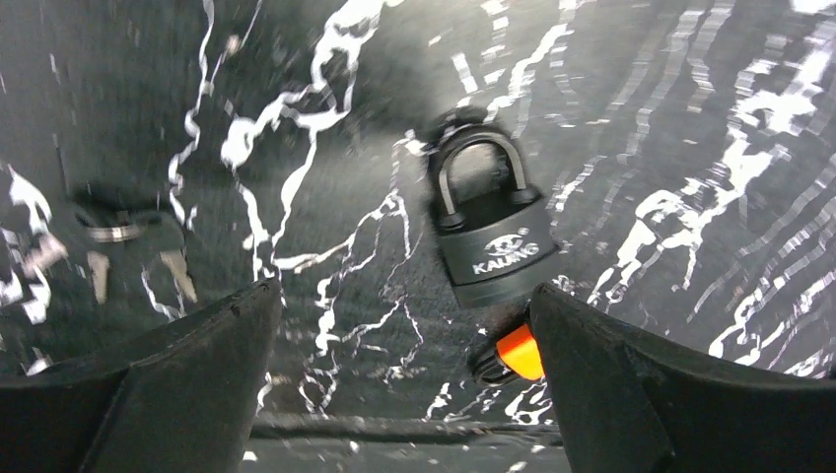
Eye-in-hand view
If the wrist camera were rolled a full turn about its viewing axis before the shot, which side of the key near (161,241) would the padlock appear on, right or left? -> Right.
If the gripper moved sideways into the padlock, which side of the gripper, left or right, would lead into the contact, as the camera sees it? -> Right.
